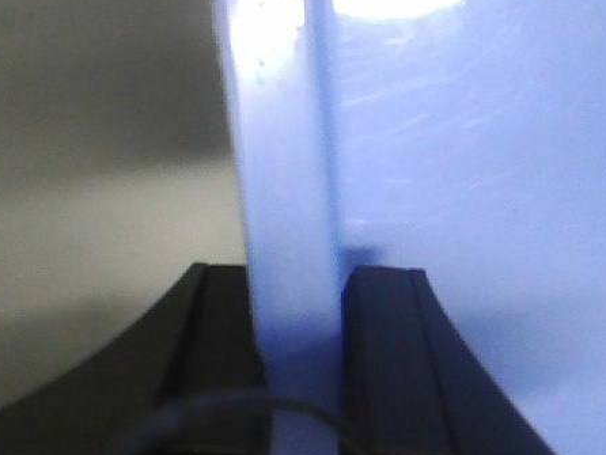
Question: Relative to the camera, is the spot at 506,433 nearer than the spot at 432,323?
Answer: yes

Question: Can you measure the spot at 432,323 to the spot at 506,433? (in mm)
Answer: About 24 mm, straight-line.

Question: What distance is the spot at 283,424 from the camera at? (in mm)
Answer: The spot at 283,424 sits about 107 mm away.

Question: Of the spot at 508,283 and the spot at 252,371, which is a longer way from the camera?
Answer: The spot at 508,283, I'd say.

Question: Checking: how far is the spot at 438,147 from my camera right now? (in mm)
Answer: Around 129 mm.

